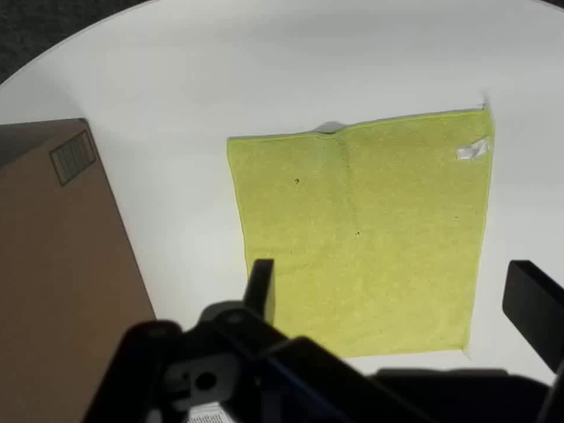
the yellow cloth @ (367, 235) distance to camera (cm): 55
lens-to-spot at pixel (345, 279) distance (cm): 59
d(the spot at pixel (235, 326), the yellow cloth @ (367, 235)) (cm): 46
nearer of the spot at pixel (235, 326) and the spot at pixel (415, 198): spot at pixel (235, 326)
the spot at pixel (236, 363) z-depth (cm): 11
